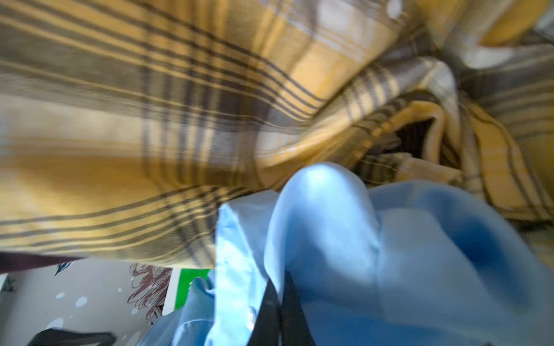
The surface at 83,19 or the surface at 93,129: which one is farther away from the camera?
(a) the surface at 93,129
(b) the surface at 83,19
a

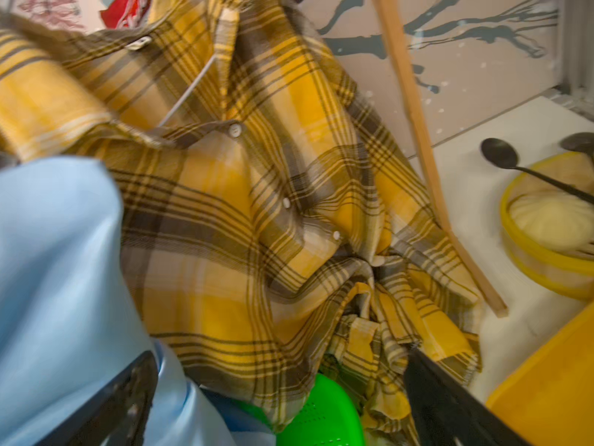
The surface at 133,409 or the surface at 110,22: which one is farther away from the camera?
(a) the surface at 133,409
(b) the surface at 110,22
b

